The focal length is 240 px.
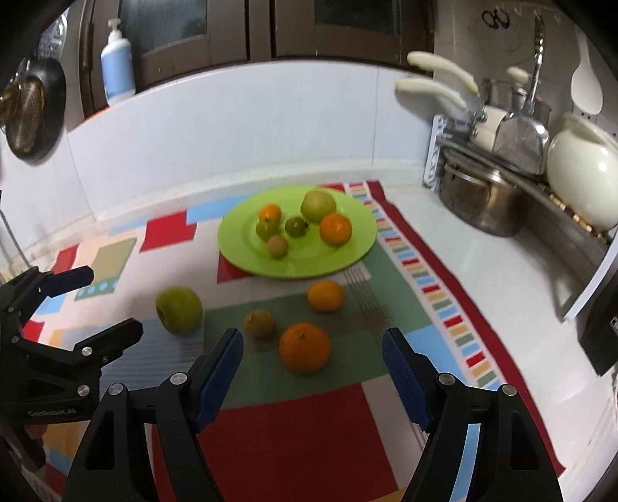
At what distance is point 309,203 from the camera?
32.1cm

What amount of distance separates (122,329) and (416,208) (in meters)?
0.443

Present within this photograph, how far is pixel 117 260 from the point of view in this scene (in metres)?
0.302

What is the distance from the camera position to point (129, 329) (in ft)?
0.375

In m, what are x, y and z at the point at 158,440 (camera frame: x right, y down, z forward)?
(-0.131, 0.148, 0.128)

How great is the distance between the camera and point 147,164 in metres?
0.318

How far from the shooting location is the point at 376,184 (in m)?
0.413

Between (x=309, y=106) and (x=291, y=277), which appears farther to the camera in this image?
(x=309, y=106)

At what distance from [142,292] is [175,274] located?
0.055 meters

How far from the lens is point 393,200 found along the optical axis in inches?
16.28

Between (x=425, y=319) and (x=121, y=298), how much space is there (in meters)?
0.376

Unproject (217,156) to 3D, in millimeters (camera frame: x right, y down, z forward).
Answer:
(-162, -185, 354)

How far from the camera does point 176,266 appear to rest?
0.289 m

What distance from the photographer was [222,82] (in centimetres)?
26.9

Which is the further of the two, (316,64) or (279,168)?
(279,168)

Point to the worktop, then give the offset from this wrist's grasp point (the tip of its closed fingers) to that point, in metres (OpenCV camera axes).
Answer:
(494, 270), offset (0.263, -0.029, 0.143)

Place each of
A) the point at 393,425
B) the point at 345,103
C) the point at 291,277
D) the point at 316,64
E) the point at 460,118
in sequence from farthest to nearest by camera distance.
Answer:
1. the point at 460,118
2. the point at 345,103
3. the point at 316,64
4. the point at 291,277
5. the point at 393,425

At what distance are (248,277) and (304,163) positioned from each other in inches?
9.66
